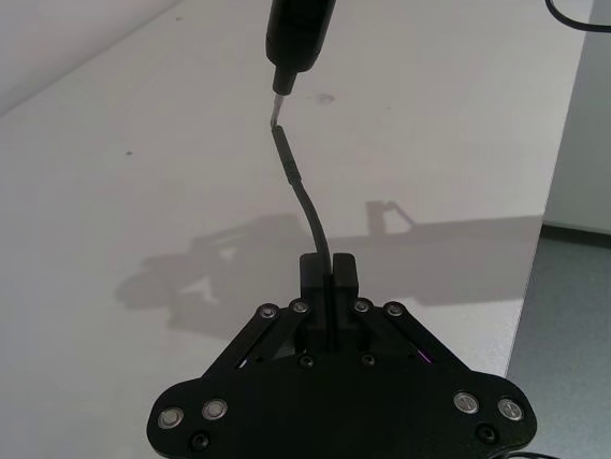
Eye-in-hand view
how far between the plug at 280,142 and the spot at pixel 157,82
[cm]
Around 18.3 centimeters.

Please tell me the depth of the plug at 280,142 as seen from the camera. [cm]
Around 37.2 centimeters.

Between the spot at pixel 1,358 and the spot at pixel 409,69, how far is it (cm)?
Around 41.8 centimeters.

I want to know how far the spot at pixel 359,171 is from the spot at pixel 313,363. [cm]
Around 23.9 centimeters.

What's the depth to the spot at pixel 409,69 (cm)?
Around 43.1 centimeters.

